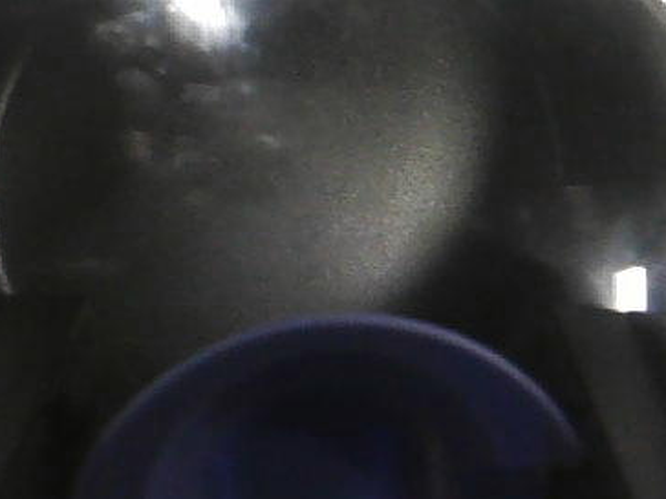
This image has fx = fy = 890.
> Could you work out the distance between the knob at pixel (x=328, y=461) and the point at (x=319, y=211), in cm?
approx. 11.9 cm
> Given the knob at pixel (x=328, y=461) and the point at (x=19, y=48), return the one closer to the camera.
the knob at pixel (x=328, y=461)
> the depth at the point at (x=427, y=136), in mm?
approx. 220 mm
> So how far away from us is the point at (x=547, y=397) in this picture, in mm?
approx. 104 mm
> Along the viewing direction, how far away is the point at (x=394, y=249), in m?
approx. 0.228 m
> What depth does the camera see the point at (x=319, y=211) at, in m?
approx. 0.223 m
